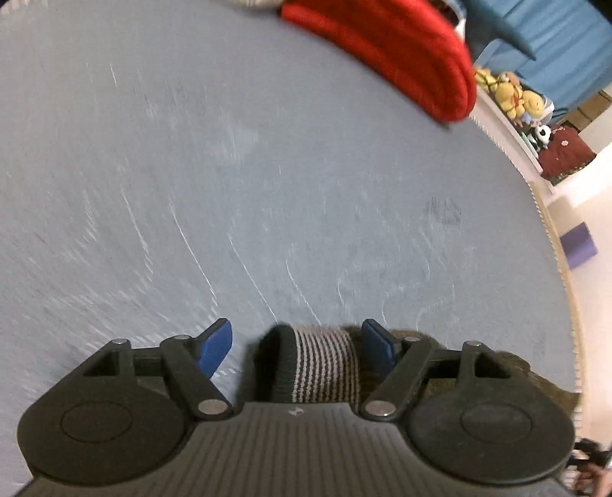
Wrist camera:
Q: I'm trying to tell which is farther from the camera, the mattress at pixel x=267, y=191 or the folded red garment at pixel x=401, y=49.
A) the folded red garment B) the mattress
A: A
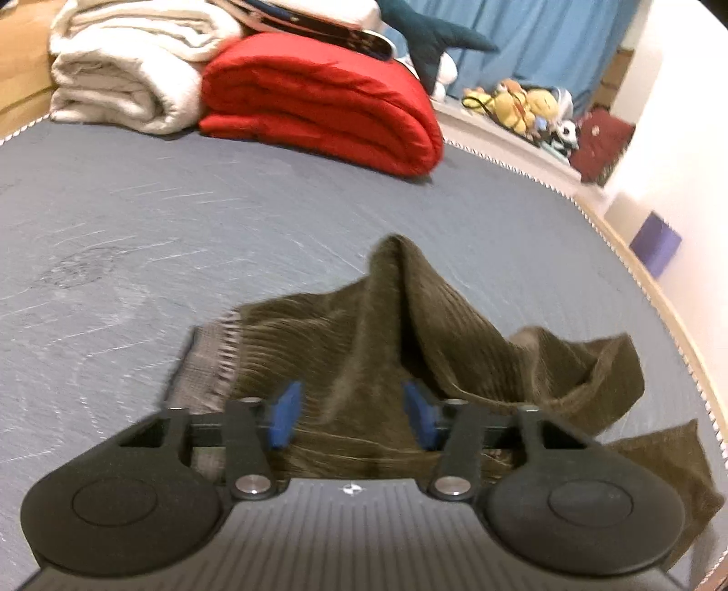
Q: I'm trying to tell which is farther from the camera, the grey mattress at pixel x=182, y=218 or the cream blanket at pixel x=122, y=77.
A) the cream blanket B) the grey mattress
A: A
